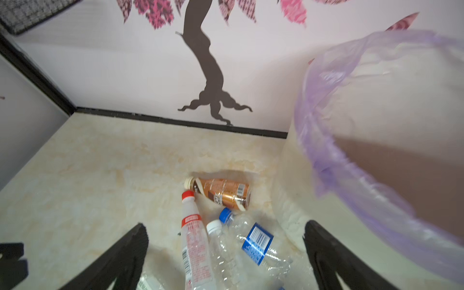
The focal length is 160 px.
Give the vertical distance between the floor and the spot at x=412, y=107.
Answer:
0.218 m
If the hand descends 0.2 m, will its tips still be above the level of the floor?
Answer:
Yes
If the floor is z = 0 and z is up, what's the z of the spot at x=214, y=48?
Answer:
0.221 m
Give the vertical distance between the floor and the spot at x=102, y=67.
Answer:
0.157 m
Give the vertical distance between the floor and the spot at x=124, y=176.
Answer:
0.000 m
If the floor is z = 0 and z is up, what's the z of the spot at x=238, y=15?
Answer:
0.285 m
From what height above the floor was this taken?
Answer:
0.415 m
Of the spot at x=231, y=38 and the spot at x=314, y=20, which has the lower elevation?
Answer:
The spot at x=231, y=38
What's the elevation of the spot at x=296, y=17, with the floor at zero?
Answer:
0.283 m
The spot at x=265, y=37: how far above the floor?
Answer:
0.247 m
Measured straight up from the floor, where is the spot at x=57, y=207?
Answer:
0.000 m
